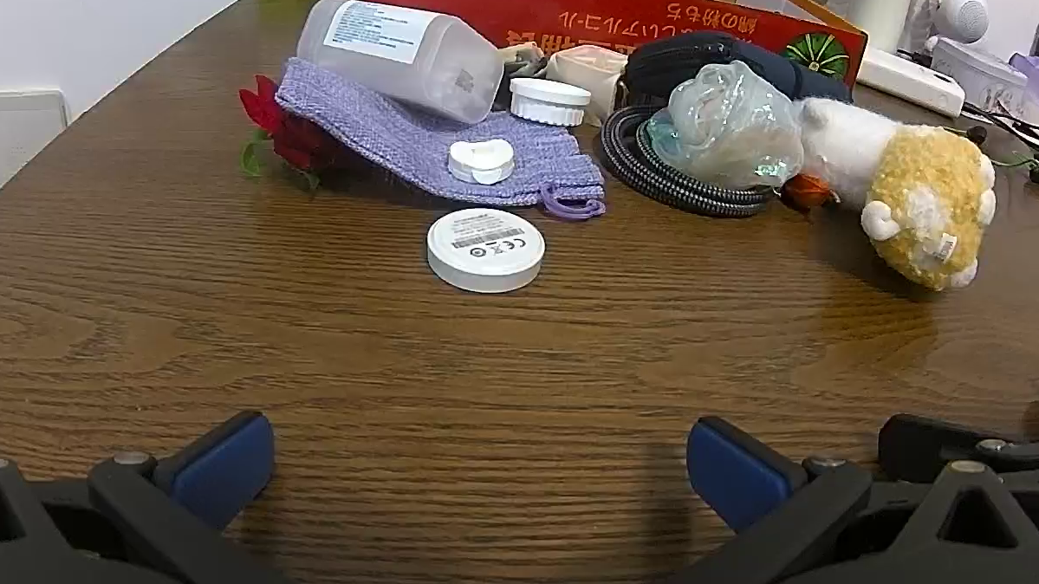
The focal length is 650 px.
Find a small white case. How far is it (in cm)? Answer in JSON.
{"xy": [481, 160], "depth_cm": 26.7}
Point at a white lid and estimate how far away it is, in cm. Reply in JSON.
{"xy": [552, 96], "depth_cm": 30.5}
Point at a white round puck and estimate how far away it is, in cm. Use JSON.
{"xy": [485, 249], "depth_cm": 22.1}
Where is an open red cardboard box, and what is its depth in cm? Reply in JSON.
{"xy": [602, 0], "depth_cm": 35.1}
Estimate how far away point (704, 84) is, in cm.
26.1
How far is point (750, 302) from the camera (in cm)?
22.5
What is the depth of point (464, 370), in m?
0.188
